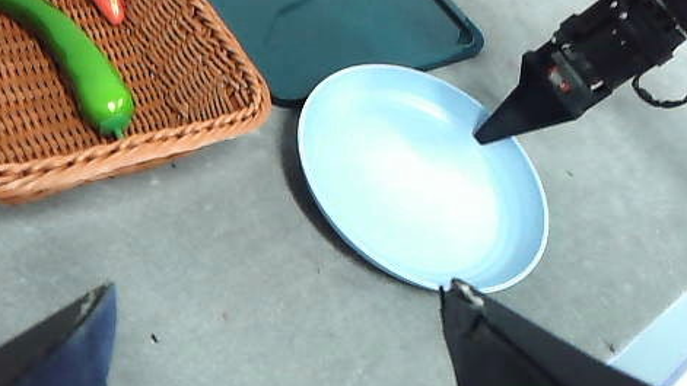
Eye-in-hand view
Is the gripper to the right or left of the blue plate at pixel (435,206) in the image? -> left
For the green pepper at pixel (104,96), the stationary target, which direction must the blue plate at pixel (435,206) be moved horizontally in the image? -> left
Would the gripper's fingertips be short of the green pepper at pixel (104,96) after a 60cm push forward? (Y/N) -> N
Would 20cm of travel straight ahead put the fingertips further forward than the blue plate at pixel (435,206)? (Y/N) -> N
